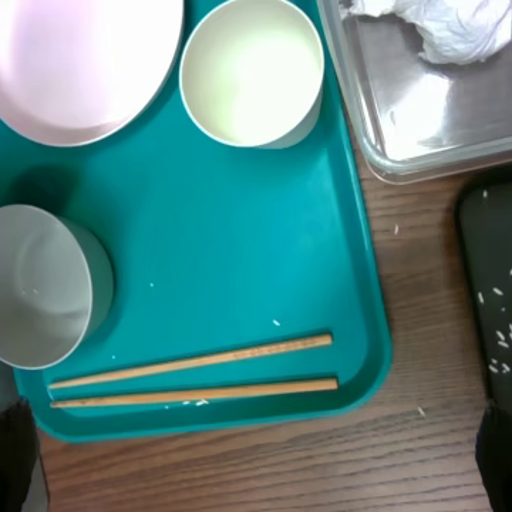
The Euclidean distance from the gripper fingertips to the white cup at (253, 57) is 7.9 inches.
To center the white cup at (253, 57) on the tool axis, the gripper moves 0.1 inches to the left and 2.5 inches up.
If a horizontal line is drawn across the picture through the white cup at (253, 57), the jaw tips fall below it.
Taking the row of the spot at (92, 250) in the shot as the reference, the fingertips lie below it.
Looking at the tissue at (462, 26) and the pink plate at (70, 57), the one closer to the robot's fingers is the tissue.
